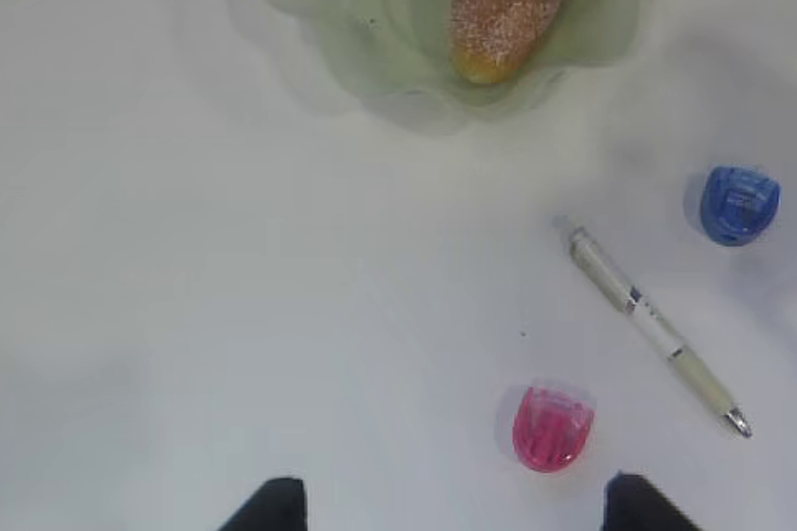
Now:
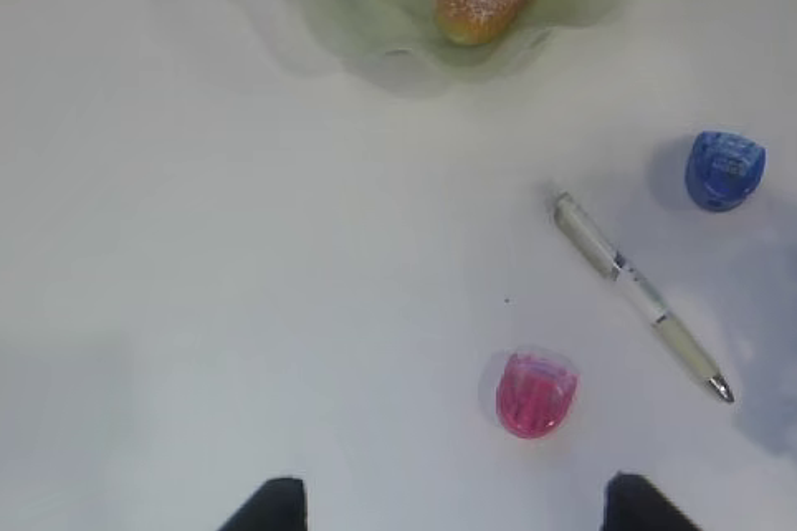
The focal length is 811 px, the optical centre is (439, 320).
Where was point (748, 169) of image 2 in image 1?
[762, 204]
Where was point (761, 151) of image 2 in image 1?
[775, 186]
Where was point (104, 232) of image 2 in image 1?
[128, 268]
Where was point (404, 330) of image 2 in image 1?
[421, 363]
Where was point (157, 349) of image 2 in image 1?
[178, 383]
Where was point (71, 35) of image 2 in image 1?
[99, 77]
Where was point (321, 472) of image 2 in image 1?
[338, 506]
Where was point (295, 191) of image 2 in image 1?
[314, 227]
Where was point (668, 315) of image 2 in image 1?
[685, 348]
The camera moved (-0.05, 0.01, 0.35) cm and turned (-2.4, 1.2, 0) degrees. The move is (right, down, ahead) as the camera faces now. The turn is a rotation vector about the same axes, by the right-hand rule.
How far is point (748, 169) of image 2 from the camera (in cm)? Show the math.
Same point in image 1: (762, 204)
Lens distortion: small
Corrected for the turn = (762, 204) rotated by (2.4, -1.2, 0) degrees = (745, 170)
Disparity in x = 745 - 748 = -3 px, too small to triangulate
Estimated depth: about 42.8 cm
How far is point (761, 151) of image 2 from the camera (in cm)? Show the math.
Same point in image 1: (775, 186)
Lens distortion: small
Corrected for the turn = (775, 186) rotated by (2.4, -1.2, 0) degrees = (758, 152)
Disparity in x = 758 - 761 = -3 px, too small to triangulate
Estimated depth: about 43.1 cm
